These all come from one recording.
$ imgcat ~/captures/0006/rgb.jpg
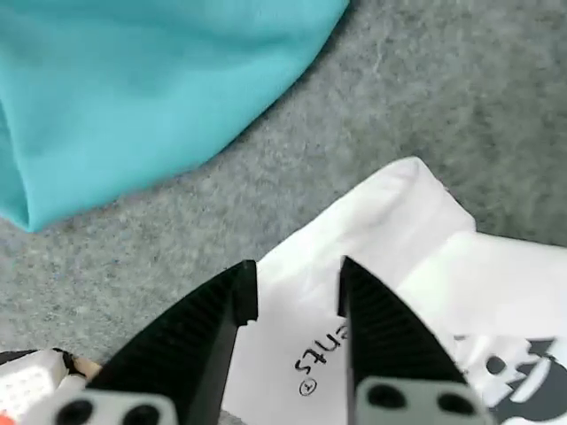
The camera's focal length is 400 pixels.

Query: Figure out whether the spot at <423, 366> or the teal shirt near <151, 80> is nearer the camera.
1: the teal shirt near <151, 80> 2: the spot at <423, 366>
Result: 2
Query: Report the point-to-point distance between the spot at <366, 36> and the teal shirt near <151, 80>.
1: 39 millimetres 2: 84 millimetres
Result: 2
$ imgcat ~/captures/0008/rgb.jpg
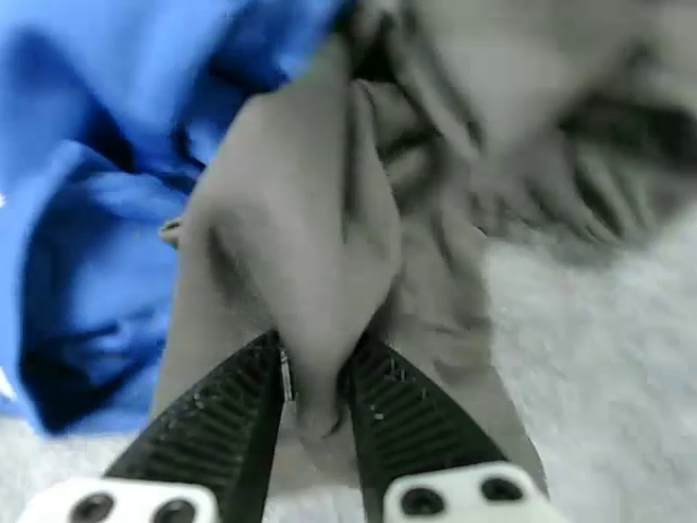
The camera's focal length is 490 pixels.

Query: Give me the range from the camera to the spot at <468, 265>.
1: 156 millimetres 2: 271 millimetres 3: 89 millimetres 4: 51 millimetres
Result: 1
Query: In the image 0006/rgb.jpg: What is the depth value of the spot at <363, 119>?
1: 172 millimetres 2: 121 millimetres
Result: 1
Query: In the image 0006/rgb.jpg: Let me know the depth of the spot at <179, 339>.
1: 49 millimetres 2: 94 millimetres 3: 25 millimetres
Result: 2
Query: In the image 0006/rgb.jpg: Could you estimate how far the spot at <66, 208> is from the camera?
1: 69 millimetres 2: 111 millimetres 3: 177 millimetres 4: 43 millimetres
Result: 3
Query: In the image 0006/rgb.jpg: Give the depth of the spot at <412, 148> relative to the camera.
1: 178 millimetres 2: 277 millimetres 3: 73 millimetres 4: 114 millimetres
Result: 1
